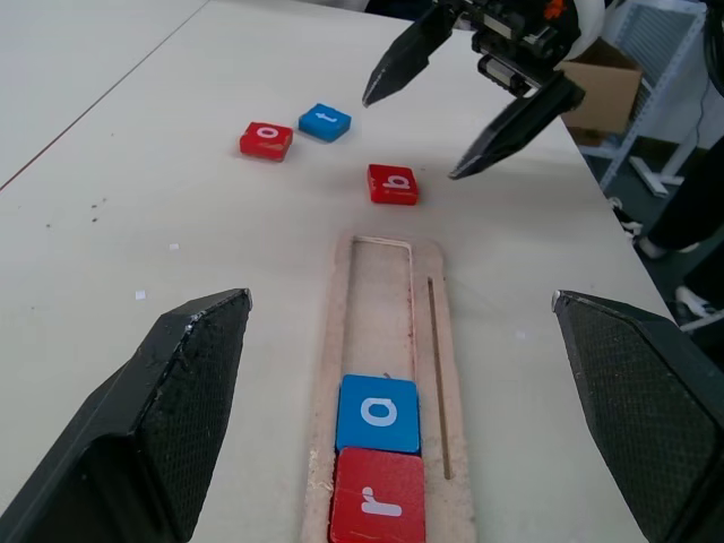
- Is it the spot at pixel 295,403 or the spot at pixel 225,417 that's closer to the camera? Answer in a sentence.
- Of the two, the spot at pixel 295,403 and the spot at pixel 225,417, the one nearest the camera is the spot at pixel 225,417.
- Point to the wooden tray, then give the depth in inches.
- 384,339, 8.2 inches
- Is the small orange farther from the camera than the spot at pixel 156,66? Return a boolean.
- I'd need a view that shows the small orange, and this one doesn't.
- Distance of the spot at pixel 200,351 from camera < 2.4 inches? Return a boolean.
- false
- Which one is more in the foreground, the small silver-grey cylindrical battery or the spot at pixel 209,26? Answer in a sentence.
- There isn't a small silver-grey cylindrical battery in this view.
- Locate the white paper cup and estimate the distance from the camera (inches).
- I can't find the white paper cup in this picture.
